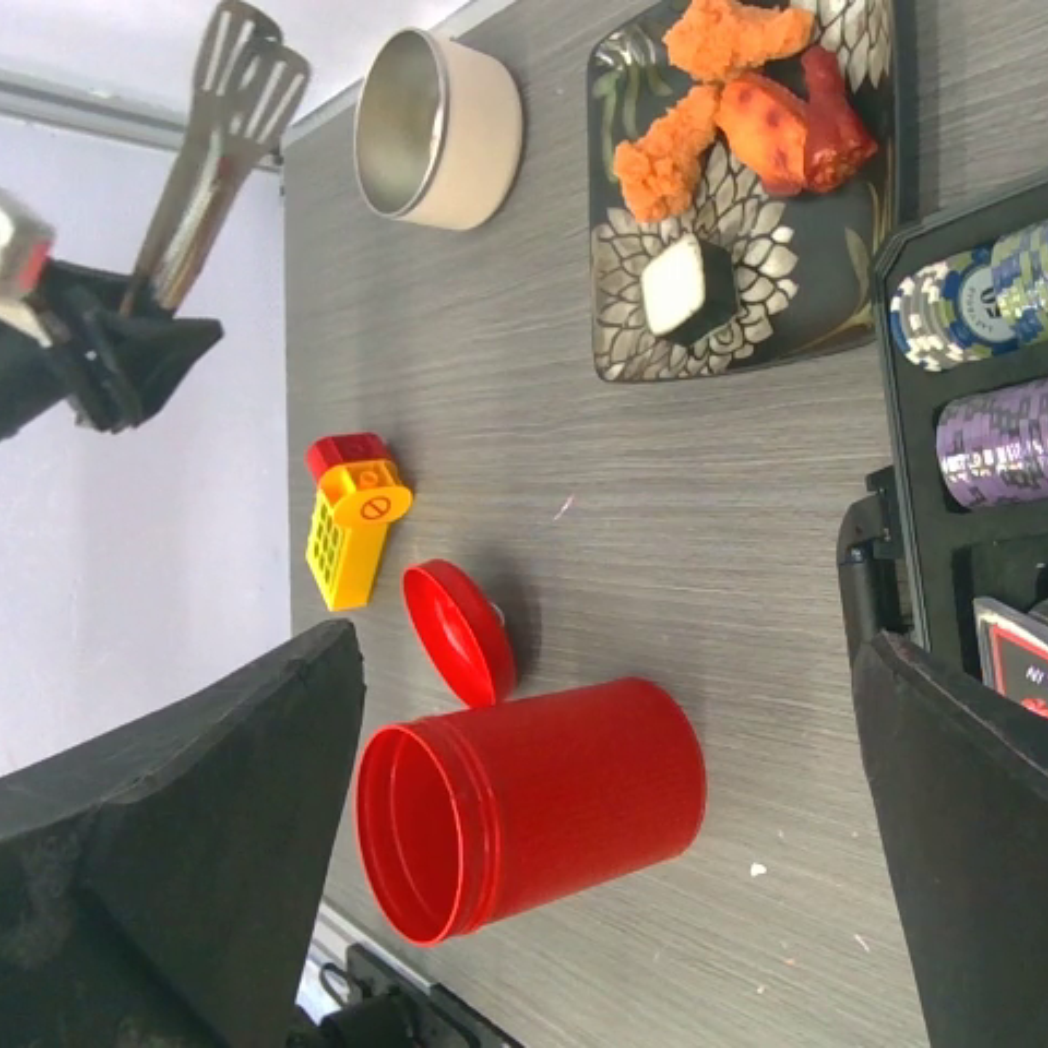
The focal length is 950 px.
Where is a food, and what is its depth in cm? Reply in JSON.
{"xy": [664, 158], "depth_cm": 47.0}
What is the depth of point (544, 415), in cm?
60.4
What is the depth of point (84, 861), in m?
0.072
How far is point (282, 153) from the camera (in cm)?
89.3
